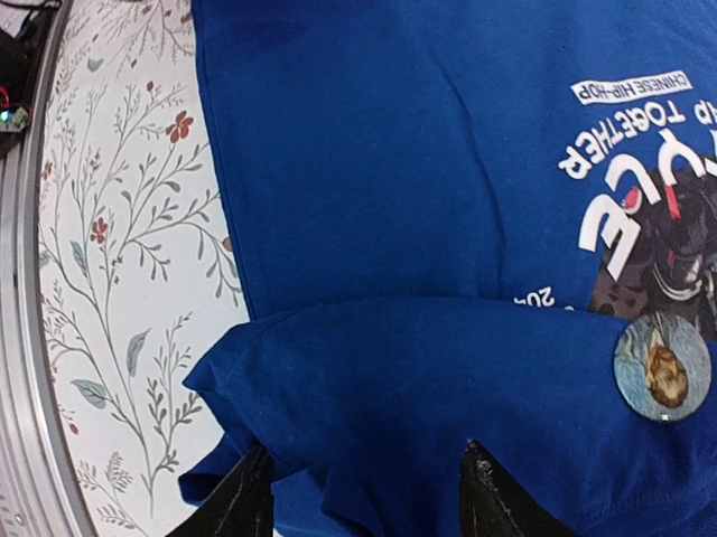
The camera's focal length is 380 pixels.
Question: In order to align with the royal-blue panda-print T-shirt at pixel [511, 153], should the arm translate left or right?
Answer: right

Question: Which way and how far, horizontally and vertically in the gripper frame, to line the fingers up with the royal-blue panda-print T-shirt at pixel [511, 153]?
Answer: 65mm right, 66mm up

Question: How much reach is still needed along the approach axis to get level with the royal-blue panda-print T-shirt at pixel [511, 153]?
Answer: 98mm

